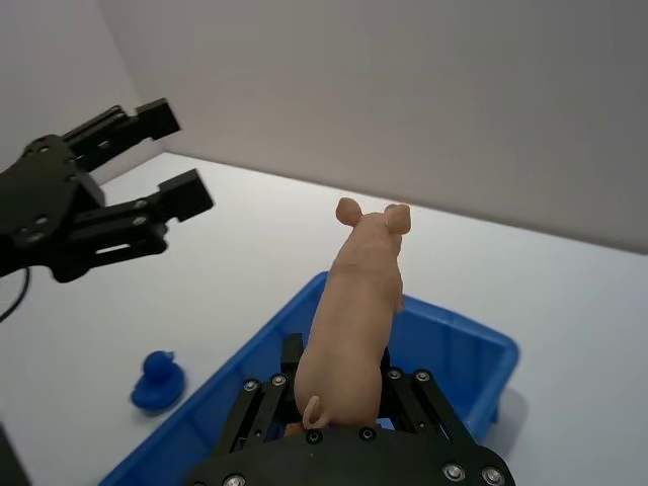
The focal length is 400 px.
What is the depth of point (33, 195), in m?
0.178
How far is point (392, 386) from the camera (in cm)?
14.1
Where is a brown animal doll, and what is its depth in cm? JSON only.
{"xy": [338, 382], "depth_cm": 12.7}
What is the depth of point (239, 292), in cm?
48.7
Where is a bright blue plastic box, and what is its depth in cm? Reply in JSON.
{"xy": [471, 358], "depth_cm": 29.6}
